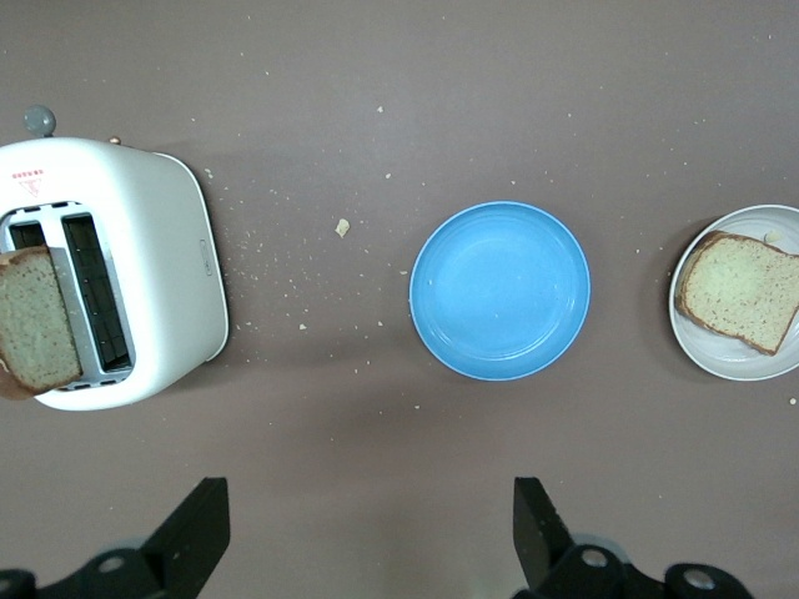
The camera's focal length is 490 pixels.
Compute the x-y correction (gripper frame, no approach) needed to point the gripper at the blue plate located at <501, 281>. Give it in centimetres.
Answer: It's 12.0 centimetres right and 5.5 centimetres up.
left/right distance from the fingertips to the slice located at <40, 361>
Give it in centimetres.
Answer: 26.1 centimetres left, approximately.
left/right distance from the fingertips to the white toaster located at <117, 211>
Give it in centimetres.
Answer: 21.4 centimetres left, approximately.
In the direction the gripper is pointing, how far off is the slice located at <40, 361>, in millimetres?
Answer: That'd be 194 millimetres.
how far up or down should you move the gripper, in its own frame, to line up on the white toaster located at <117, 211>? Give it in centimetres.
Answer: Shift 11.6 centimetres up.
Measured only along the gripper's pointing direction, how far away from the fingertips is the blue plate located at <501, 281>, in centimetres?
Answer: 38.9 centimetres more.
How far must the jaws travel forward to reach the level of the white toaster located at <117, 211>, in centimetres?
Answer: That'd be 22.3 centimetres.
